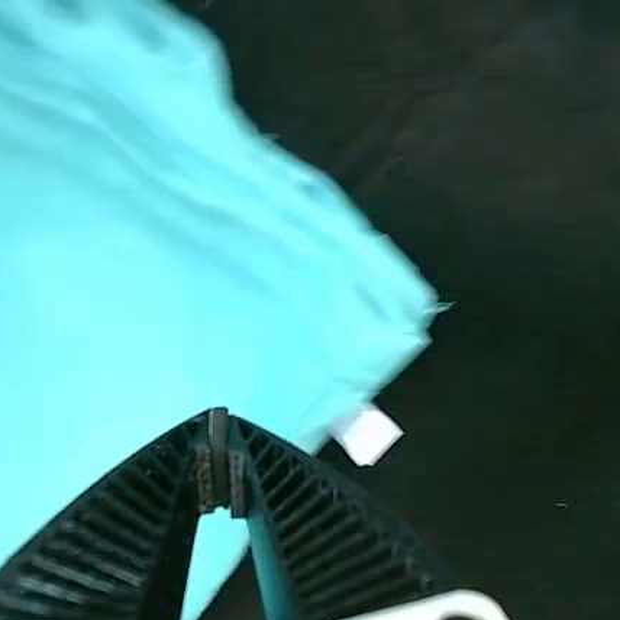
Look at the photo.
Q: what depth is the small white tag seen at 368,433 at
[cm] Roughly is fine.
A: about 19 centimetres
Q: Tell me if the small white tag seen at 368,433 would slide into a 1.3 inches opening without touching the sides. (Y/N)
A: Y
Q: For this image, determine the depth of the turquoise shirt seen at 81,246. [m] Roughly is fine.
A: about 0.19 metres
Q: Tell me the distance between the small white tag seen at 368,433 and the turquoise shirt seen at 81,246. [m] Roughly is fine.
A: about 0.10 metres
